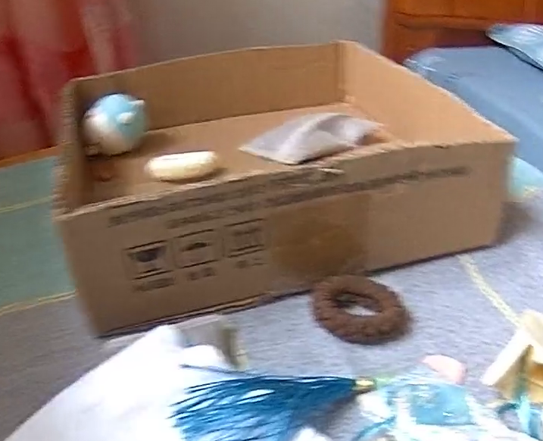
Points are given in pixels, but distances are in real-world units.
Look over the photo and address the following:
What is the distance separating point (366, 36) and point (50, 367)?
1263mm

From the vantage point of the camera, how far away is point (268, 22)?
1256 millimetres

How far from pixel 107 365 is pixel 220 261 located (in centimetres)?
7.9

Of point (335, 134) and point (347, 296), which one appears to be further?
point (335, 134)

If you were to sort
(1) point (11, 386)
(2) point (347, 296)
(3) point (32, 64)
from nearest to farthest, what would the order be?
(1) point (11, 386), (2) point (347, 296), (3) point (32, 64)

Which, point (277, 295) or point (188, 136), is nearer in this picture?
point (277, 295)

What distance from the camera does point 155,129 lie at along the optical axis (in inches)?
19.33

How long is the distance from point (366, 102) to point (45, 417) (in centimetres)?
38.4

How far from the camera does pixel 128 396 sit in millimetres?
221

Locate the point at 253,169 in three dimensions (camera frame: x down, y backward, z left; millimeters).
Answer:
(-38, -414, 13)

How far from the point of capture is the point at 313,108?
20.67 inches

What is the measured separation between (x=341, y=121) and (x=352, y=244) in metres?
0.15

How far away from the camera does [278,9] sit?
4.103 ft

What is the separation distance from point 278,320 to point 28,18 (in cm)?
63.3

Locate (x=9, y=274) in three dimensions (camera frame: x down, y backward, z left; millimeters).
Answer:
(30, -337, 169)

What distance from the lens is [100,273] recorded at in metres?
0.27

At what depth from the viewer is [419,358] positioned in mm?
273

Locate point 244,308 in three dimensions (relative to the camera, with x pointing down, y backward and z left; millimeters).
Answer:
(47, -304, 14)

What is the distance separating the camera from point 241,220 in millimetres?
276

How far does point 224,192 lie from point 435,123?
0.20 metres

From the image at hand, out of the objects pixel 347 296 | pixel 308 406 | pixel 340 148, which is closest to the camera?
pixel 308 406

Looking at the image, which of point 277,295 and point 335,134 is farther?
point 335,134

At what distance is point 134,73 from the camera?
1.521 ft
